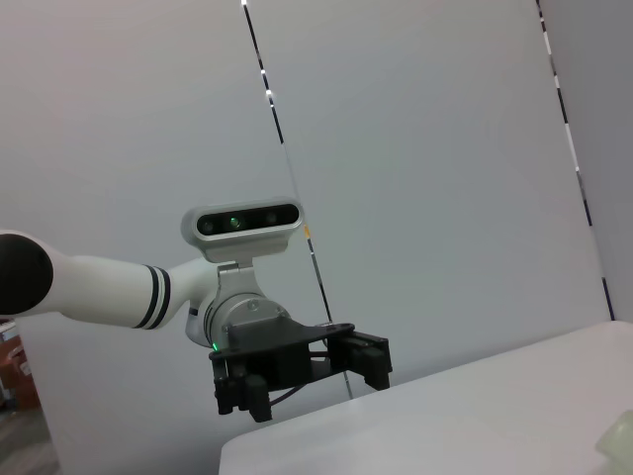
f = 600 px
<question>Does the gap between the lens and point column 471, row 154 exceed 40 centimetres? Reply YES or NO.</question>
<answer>YES</answer>
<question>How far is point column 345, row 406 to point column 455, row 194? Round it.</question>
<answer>34 centimetres</answer>
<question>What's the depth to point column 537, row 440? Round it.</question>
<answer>60 centimetres</answer>
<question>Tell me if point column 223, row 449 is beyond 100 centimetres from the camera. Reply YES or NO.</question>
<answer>NO</answer>
